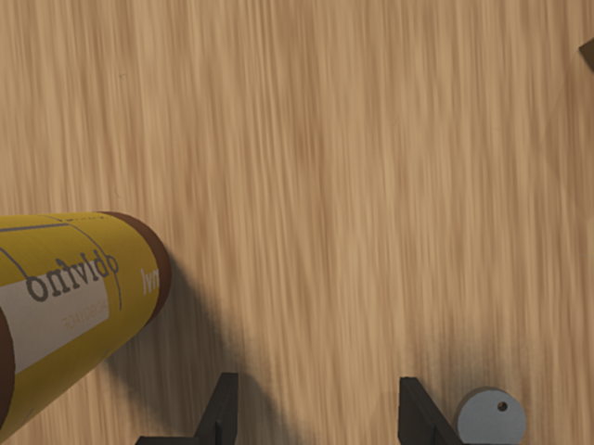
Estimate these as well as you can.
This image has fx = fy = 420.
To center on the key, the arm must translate right.
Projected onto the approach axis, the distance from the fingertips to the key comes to 8 millimeters.
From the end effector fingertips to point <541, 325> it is 91 millimeters.
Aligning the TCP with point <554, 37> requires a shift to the right.
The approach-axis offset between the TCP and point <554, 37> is 11 millimeters.
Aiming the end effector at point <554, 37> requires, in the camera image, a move up.
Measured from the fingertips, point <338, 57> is 128 millimeters away.
